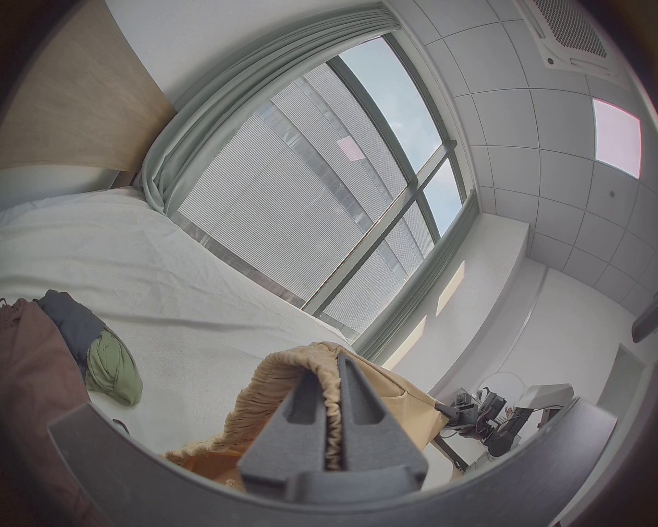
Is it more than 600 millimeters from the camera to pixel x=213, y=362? Nope
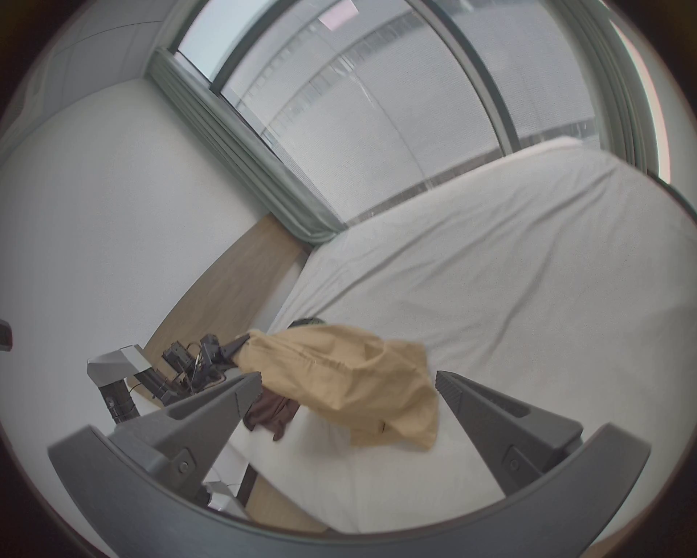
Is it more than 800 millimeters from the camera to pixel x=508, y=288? Nope
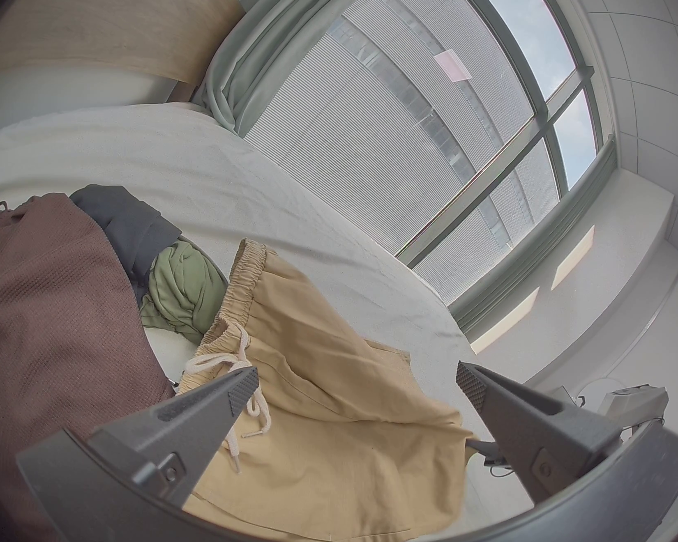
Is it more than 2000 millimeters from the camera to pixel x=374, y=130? Nope
